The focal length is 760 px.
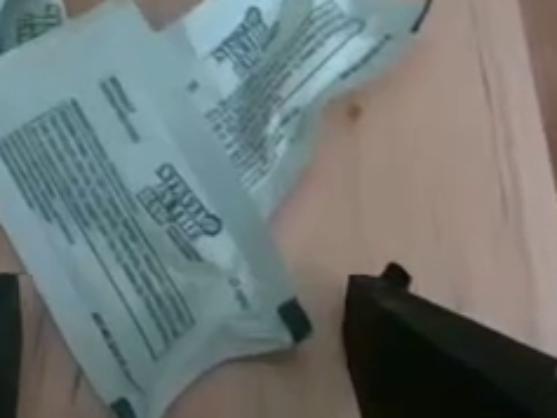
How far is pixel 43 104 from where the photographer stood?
110mm

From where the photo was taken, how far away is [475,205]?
124mm

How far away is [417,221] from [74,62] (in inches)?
2.29

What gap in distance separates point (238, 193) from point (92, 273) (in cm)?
2.5

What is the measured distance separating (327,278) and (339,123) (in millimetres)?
26

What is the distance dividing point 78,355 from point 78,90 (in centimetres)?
4.0

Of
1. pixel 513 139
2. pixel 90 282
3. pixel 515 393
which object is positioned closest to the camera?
pixel 515 393

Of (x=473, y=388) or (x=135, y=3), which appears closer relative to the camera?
(x=473, y=388)

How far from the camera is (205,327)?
108mm

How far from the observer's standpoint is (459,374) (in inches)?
3.20

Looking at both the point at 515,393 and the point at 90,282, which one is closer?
the point at 515,393

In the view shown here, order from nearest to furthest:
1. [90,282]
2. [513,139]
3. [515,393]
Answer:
[515,393] < [90,282] < [513,139]

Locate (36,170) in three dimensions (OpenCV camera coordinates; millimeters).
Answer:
(-36, -6, 108)

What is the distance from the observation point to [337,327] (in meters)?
0.113

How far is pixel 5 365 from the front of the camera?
8.9 cm

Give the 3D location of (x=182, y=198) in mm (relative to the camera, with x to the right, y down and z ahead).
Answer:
(-14, -2, 111)

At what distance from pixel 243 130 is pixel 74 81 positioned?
27 mm

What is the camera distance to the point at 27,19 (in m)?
0.115

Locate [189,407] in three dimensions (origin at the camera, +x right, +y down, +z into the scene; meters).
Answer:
(-0.013, 0.028, 0.106)

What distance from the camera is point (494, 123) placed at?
13.0 centimetres

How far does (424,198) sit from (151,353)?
0.049m

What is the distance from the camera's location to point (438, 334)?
0.289 feet

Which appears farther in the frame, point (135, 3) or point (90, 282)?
point (135, 3)
